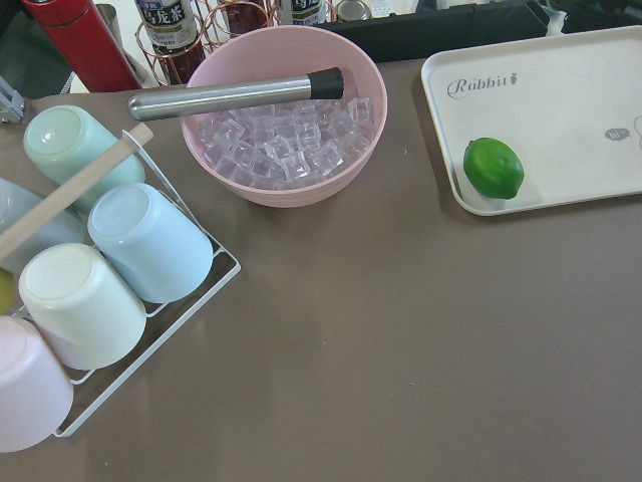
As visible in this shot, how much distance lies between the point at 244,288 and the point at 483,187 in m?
0.263

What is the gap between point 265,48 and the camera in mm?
489

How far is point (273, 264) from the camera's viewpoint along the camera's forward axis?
48.1 centimetres

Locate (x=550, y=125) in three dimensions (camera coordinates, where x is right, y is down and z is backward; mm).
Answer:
(257, -133, -523)

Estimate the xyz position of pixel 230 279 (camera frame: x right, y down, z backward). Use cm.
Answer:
(-9.3, 3.7, -47.7)

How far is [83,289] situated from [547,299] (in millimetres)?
406

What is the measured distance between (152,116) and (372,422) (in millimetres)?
339

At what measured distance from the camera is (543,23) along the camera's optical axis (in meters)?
0.560

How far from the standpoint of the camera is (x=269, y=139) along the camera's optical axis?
46.4cm

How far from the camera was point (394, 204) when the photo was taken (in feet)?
1.644

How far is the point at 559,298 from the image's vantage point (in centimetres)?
45.5

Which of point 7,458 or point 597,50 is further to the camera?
point 597,50

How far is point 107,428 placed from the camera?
427 millimetres

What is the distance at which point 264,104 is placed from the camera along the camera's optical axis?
1.506ft

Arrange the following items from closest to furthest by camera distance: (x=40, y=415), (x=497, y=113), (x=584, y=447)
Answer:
(x=40, y=415)
(x=584, y=447)
(x=497, y=113)

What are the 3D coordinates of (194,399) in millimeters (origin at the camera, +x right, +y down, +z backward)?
(-118, 144, -434)

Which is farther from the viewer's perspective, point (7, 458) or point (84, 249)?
point (7, 458)

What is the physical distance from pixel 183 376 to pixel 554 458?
34.0 centimetres

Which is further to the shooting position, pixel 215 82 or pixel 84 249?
pixel 215 82

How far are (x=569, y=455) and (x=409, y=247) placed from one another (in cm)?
23.2

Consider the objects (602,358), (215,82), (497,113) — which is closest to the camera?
(602,358)

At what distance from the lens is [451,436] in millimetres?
412

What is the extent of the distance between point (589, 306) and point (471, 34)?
1.111ft
